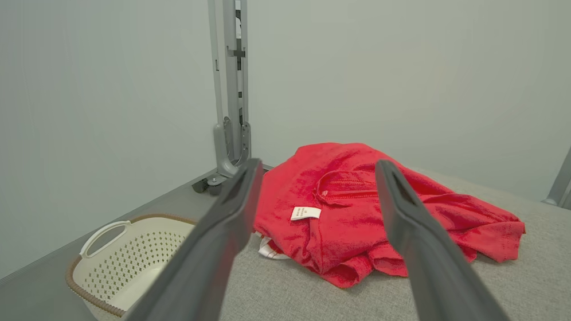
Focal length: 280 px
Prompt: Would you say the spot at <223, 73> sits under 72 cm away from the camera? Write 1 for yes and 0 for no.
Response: 0

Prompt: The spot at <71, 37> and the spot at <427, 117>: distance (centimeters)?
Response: Roughly 85.4 cm

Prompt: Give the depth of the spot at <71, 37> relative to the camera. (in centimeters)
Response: Roughly 58.4 cm

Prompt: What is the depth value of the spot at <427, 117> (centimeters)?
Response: Roughly 74.4 cm

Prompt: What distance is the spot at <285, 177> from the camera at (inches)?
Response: Roughly 14.7 in

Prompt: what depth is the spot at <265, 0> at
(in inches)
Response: Roughly 34.1 in

